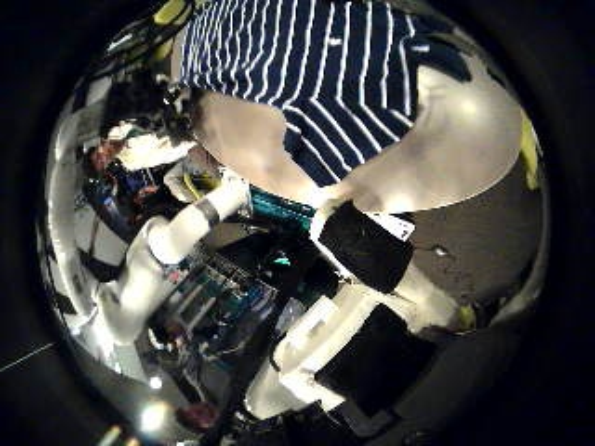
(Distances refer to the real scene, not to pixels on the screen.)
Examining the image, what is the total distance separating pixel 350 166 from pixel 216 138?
0.326 meters

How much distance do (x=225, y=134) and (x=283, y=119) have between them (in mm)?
162

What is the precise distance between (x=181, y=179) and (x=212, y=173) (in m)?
0.937

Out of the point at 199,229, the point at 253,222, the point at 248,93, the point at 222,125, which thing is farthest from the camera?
the point at 253,222

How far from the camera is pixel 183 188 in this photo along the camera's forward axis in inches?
46.87

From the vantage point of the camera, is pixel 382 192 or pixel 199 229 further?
pixel 199 229

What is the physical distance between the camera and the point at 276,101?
0.181 meters

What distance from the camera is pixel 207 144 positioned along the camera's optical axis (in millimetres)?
328

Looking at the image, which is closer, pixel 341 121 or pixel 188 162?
pixel 341 121

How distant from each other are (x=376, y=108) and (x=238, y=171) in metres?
0.319

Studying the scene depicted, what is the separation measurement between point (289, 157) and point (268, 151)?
47 millimetres

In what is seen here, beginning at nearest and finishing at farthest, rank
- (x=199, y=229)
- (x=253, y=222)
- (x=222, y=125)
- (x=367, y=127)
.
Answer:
(x=367, y=127) < (x=222, y=125) < (x=199, y=229) < (x=253, y=222)

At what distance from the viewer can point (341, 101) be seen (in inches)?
5.74

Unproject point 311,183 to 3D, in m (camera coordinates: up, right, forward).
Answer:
(0.069, 0.035, 0.261)

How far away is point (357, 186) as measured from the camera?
0.222m

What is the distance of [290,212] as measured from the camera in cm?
42.4

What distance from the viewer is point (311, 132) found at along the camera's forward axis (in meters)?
0.195

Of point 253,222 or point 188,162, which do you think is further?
point 188,162

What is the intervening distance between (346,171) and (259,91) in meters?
0.208

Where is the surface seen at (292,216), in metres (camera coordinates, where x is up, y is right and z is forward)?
(0.009, 0.000, 0.429)

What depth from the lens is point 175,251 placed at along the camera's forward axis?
0.274m

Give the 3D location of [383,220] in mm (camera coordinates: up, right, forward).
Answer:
(-2, 204, 282)

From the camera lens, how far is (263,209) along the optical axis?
0.476m
